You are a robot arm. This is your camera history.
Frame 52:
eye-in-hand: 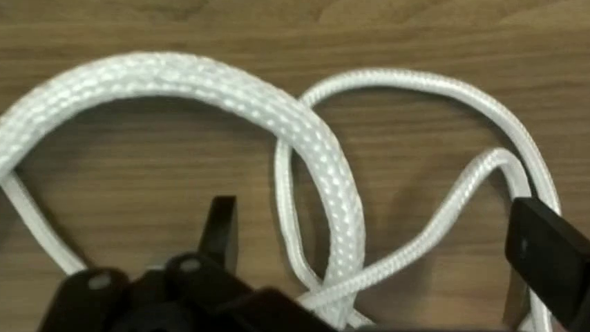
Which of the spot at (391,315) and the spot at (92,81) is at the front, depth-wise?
The spot at (92,81).
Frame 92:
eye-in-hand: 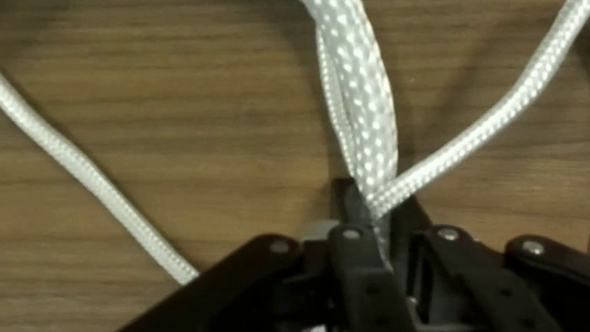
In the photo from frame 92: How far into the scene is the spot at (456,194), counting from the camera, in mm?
173 millimeters.
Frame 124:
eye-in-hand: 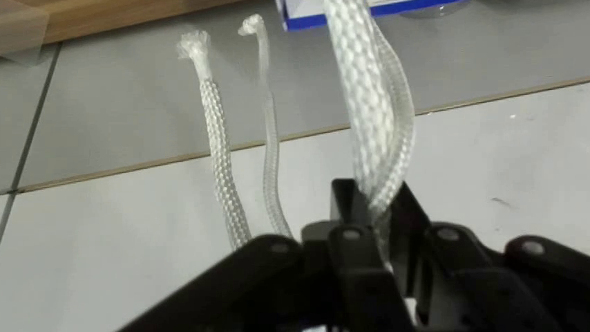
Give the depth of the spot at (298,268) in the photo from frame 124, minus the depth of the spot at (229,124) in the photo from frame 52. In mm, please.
-64 millimeters.
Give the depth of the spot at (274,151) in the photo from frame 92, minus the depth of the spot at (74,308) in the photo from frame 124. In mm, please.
-288 millimeters.
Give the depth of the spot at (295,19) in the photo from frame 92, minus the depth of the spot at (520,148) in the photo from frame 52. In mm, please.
-35 millimeters.
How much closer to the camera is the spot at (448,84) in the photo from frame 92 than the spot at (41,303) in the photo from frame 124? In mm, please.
303 millimeters.
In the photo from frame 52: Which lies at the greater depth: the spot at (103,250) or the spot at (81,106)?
The spot at (103,250).
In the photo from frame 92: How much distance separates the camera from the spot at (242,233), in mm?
176 millimeters.
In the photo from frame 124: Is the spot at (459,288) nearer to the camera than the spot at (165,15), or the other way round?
The spot at (459,288).
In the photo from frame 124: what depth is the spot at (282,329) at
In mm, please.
123 millimeters.
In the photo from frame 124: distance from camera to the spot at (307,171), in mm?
511 millimeters.
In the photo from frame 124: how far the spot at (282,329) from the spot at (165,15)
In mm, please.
622 millimeters.
